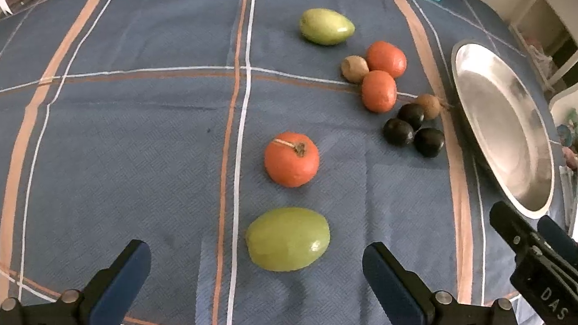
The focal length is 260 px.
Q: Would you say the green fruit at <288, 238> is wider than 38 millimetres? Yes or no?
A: Yes.
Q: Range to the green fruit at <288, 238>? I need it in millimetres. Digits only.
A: 140
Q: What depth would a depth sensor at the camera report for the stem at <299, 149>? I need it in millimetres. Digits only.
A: 160
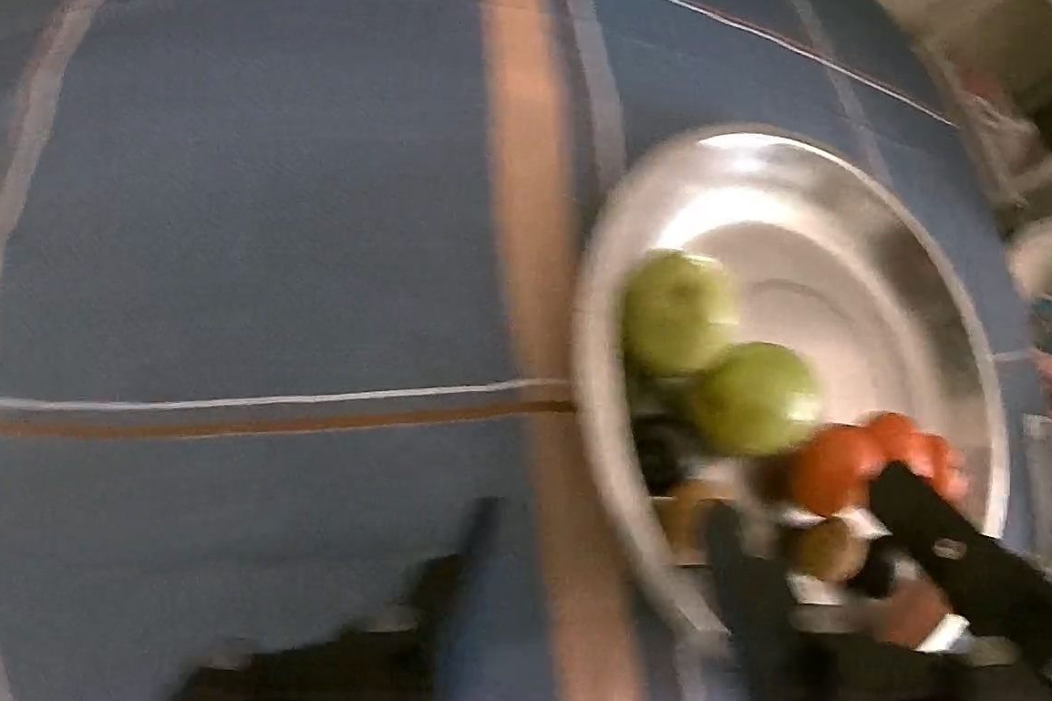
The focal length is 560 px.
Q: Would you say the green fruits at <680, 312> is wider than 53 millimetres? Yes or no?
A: No.
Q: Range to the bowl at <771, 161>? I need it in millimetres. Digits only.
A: 222
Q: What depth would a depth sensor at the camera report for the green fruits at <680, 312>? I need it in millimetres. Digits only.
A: 153
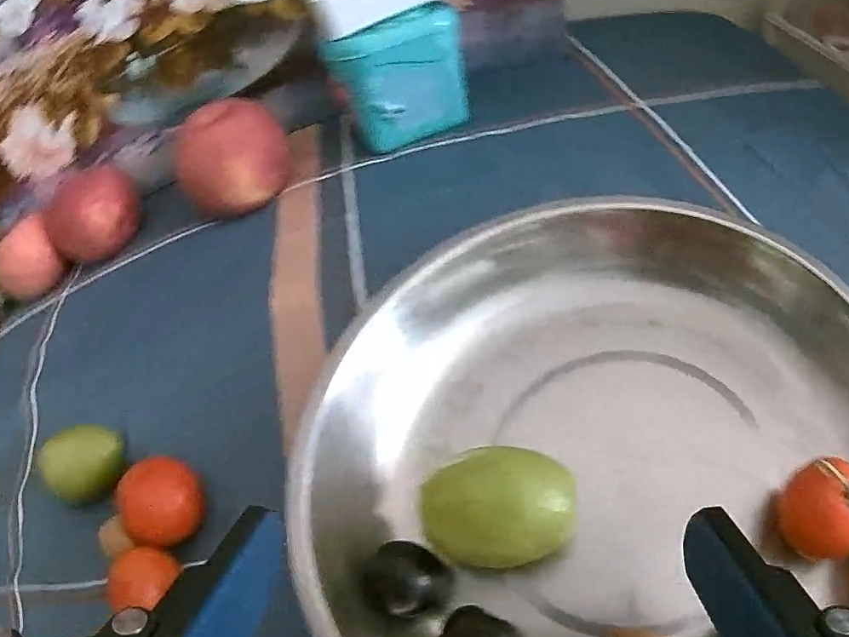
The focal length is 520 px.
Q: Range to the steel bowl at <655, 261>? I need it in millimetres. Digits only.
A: 221
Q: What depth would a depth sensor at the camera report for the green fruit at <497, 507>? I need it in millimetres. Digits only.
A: 152
